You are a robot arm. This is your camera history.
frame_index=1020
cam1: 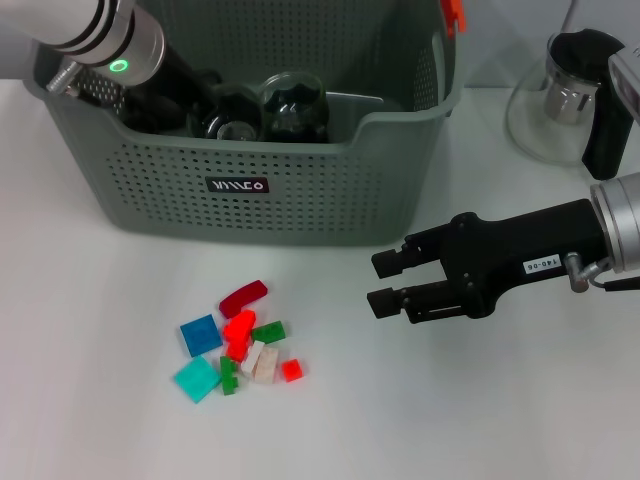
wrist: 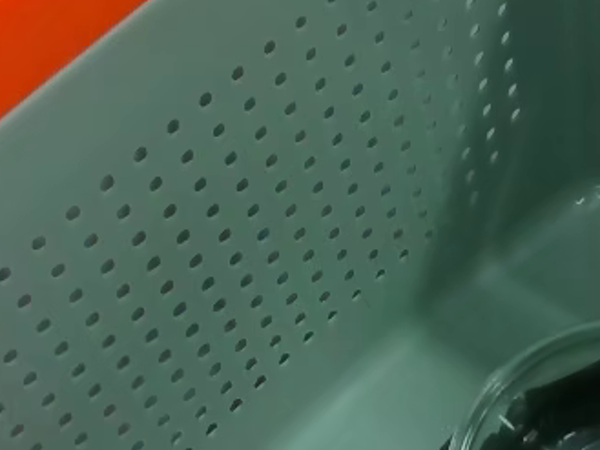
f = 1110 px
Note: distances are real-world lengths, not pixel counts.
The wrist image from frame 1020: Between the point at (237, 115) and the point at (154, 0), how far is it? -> about 41 millimetres
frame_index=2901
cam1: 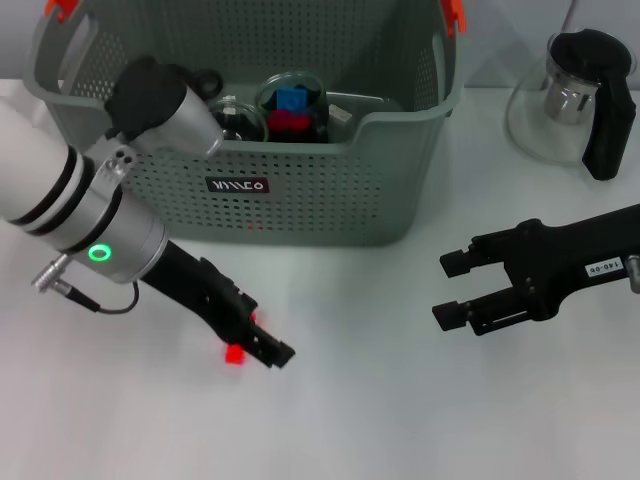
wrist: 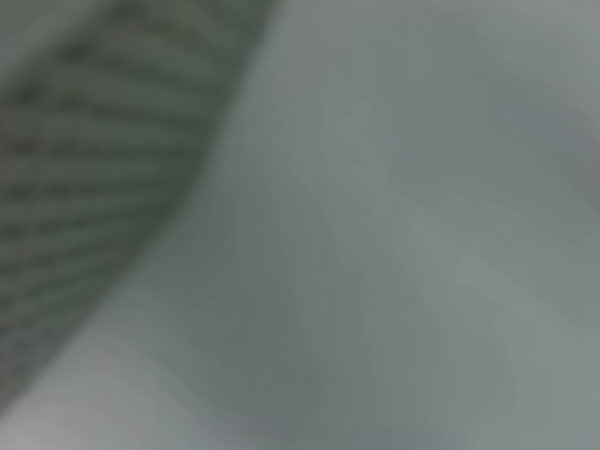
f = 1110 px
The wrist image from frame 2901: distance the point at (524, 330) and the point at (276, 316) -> about 72 millimetres
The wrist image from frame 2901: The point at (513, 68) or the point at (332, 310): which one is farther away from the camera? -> the point at (513, 68)
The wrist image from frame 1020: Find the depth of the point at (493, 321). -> about 364 millimetres
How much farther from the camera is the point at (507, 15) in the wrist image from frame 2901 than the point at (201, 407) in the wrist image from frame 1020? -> 58 millimetres
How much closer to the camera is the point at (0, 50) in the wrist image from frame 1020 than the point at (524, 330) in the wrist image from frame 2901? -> 90 millimetres
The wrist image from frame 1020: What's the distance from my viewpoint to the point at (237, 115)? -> about 265 millimetres
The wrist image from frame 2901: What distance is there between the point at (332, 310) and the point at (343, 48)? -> about 91 millimetres
